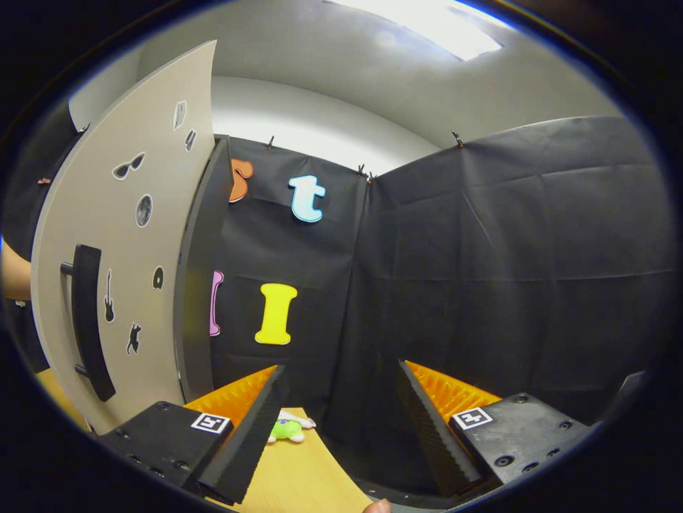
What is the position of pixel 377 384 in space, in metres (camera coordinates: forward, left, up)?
(0.748, -0.142, -0.560)

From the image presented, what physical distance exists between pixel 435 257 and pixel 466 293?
0.18 m

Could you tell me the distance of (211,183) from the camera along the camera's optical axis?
1.203 feet

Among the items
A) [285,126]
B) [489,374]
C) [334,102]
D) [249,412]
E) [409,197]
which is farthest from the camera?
[334,102]

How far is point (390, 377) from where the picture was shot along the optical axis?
0.70m

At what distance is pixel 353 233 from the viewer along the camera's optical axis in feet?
3.75

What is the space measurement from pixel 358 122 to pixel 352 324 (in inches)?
61.16

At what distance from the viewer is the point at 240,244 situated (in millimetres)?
857

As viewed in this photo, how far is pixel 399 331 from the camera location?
74.4 cm

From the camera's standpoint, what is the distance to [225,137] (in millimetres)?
359

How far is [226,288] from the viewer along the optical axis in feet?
2.65

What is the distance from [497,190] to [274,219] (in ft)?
2.80

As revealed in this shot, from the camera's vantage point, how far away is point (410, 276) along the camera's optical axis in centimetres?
77.7

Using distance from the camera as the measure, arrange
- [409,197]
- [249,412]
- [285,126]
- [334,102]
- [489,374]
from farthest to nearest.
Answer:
[334,102], [285,126], [409,197], [489,374], [249,412]

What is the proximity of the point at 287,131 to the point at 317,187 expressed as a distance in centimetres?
46.4

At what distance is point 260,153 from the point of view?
0.92 metres

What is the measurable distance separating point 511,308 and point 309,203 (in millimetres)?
931

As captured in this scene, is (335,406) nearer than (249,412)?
No

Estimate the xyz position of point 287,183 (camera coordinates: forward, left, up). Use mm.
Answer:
(984, 247, 384)

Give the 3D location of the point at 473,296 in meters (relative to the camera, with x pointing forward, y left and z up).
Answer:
(0.548, -0.367, -0.122)

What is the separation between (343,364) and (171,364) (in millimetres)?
859

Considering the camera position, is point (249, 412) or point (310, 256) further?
point (310, 256)

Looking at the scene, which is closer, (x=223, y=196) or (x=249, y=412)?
(x=249, y=412)
